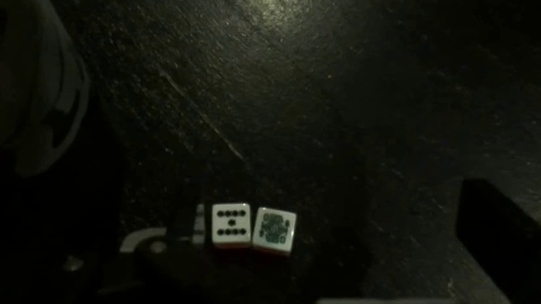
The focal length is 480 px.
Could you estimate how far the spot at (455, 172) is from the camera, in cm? ~21.5 centimetres
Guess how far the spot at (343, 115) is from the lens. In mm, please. ~225 millimetres
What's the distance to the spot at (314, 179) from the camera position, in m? ~0.214 metres
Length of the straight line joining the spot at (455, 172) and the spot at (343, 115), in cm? ~5.5 centimetres
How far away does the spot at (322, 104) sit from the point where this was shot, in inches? ~8.9 inches
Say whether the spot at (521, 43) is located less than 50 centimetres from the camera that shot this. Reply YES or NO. YES
